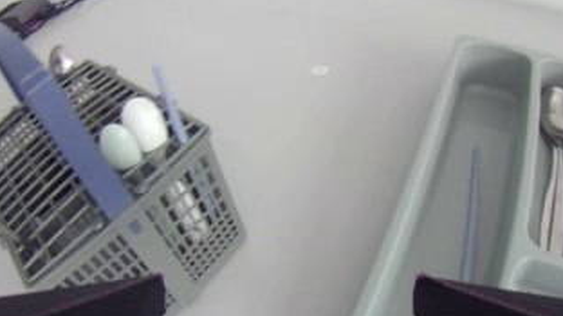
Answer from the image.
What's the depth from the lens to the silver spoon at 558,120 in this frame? ~0.334m
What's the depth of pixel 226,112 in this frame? ~0.460m
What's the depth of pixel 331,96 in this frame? ~0.447m
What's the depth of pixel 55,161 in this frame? ~0.266m
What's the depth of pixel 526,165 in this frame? ~0.268m
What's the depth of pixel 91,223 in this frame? ~0.212m
